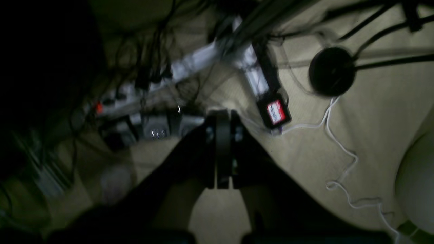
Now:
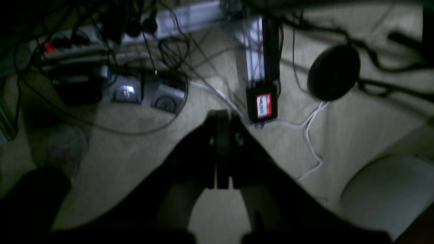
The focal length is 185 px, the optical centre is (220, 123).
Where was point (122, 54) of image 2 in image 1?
[150, 100]
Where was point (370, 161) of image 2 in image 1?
[410, 145]
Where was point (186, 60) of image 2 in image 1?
[200, 92]
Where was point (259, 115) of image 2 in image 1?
[274, 121]
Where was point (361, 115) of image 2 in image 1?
[377, 101]
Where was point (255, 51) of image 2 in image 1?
[254, 70]
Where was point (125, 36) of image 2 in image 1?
[151, 84]
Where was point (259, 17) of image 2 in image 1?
[250, 44]
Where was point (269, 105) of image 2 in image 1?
[280, 110]
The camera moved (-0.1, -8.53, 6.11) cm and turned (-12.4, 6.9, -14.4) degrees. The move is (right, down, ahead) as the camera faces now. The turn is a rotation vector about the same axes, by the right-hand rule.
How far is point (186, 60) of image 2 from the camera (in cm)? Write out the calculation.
In image 1: (200, 92)
Lens distortion: small
Corrected for the turn = (200, 92) rotated by (12.4, -6.9, 14.4) degrees = (190, 41)
Shift in y = 41 - 60 = -19 px
Pixels from centre = 41 - 123 = -82 px
Depth = (focal length × move down - pixels from centre × move ahead) / shift = (185 × (-8.53) - (-82) × 6.11) / (-19) = (-1578.05 - (-501.02)) / (-19) = -1077.03 / (-19) = 56.7 cm
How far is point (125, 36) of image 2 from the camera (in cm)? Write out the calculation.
In image 1: (151, 84)
Lens distortion: small
Corrected for the turn = (151, 84) rotated by (12.4, -6.9, 14.4) degrees = (136, 14)
Shift in y = 14 - 36 = -22 px
Pixels from centre = 14 - 123 = -109 px
Depth = (focal length × move down - pixels from centre × move ahead) / shift = (185 × (-8.53) - (-109) × 6.11) / (-22) = (-1578.05 - (-665.99)) / (-22) = -912.06 / (-22) = 41.5 cm
